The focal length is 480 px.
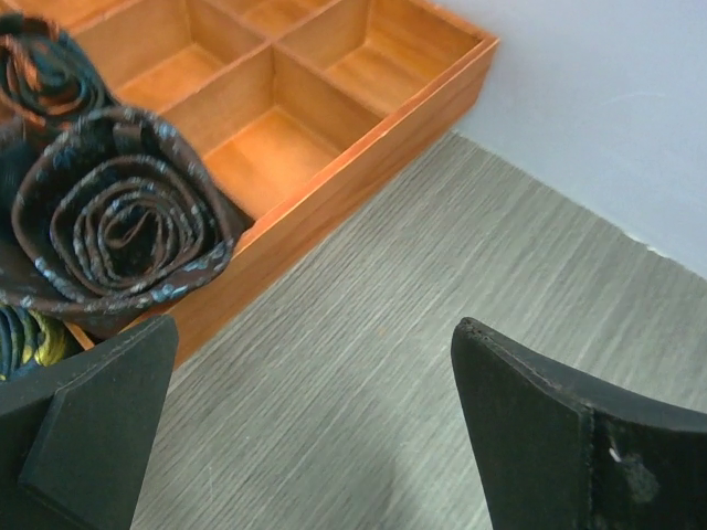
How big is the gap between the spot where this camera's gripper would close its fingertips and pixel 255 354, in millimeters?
83

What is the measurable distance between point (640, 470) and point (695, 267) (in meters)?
0.248

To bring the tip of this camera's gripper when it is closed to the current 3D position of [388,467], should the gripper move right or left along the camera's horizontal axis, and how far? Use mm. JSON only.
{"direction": "right", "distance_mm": 28}

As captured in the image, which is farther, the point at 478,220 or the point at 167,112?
the point at 478,220

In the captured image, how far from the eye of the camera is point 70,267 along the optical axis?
0.596 ft

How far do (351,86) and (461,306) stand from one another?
0.512ft

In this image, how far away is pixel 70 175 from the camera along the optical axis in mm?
196

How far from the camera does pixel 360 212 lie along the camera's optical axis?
266 millimetres

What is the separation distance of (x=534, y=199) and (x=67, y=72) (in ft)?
0.818

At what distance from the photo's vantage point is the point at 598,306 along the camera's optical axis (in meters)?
0.248

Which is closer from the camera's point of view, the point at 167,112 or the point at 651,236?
the point at 167,112

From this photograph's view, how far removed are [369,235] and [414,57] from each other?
124 millimetres

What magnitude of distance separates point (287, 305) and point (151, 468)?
94 millimetres

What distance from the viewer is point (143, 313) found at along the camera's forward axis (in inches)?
6.66

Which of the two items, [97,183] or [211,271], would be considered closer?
[211,271]

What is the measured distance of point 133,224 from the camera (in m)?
0.212

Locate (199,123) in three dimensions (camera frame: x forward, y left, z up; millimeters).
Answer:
(250, 82, 76)

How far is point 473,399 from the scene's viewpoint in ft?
0.433

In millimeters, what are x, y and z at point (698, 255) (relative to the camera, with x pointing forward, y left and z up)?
(266, -183, 5)

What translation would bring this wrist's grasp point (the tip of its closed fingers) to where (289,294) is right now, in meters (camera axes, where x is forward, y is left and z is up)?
(0.090, 0.018, 0.005)

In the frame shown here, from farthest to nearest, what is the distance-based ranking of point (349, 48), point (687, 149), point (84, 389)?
point (349, 48), point (687, 149), point (84, 389)

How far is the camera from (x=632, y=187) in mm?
272

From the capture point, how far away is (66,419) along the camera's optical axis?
0.083m

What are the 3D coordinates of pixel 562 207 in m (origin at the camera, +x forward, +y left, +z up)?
(0.278, -0.117, 0.033)

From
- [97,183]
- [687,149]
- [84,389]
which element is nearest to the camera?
[84,389]

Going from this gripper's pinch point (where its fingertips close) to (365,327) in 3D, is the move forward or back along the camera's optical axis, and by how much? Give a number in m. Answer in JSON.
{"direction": "forward", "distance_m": 0.084}

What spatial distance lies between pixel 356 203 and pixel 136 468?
0.175m
